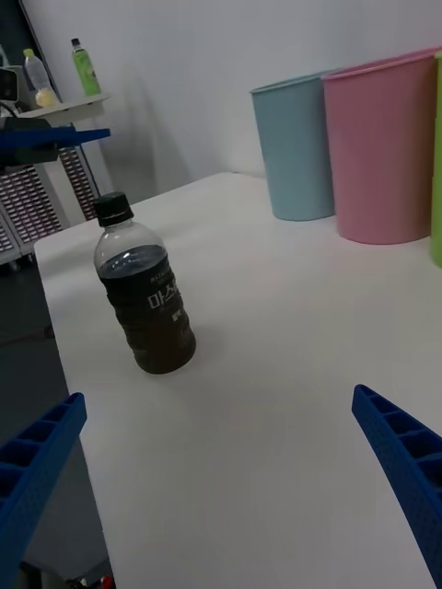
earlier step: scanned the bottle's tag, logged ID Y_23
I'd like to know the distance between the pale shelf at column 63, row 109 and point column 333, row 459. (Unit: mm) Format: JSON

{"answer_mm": 1483}

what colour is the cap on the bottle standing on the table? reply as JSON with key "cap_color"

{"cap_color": "black"}

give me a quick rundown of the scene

A bottle of dark drink stands on a white table, with a row of coloured bins along the back near the wall. Blue gripper fingers come in from both sides at the bottom. More bottles sit on a small shelf at the upper left.

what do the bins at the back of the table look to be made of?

plastic, by the look of it

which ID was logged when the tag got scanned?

Y_23

